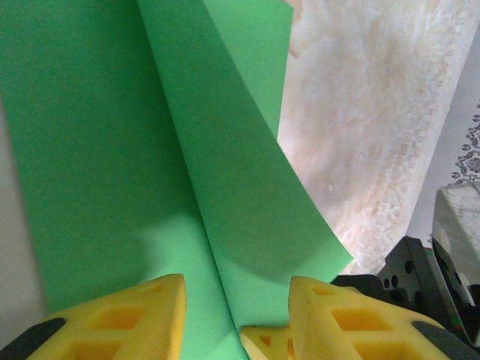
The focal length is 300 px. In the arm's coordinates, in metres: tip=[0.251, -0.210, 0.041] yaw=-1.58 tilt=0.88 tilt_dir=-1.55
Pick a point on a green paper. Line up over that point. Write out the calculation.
Green paper: at (115, 220)
Going straight down, the gripper lands at: (181, 255)
Error right in the picture ≈ -0.021 m
Error up in the picture ≈ 0.025 m
Picture right, in the arm's axes = (cos(yaw), sin(yaw)) = (cos(-1.58), sin(-1.58)) = (-0.009, -1.000)
Picture up, in the arm's axes = (-sin(yaw), cos(yaw)) = (1.000, -0.009)
Move = error right * picture right + error up * picture up = -0.021 * (-0.009, -1.000) + 0.025 * (1.000, -0.009) = (0.025, 0.021) m
New position = tip + move = (0.251, -0.210) + (0.025, 0.021) = (0.276, -0.189) m
Length of the move = sqrt(0.025^2 + 0.021^2) = 0.033 m
Lined up already (within 0.02 m)? 0.033 >= 0.02, so no
